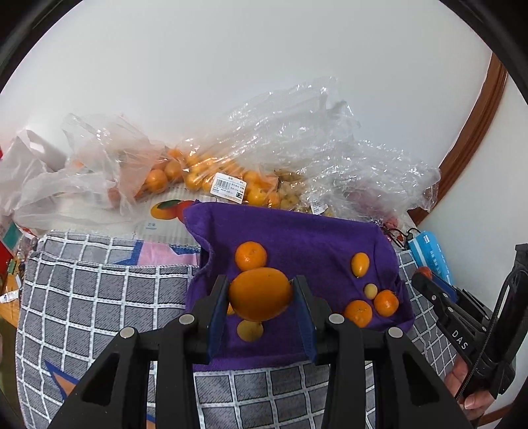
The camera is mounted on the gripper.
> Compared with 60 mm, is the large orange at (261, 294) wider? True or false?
False.
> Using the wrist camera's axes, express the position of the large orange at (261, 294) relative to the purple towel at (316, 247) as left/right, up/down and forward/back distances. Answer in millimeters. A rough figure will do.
90 mm left, then 3 mm down, then 222 mm back.
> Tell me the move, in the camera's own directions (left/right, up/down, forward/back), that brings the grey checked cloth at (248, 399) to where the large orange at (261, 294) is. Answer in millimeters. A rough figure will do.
14 mm right, then 152 mm up, then 64 mm back.
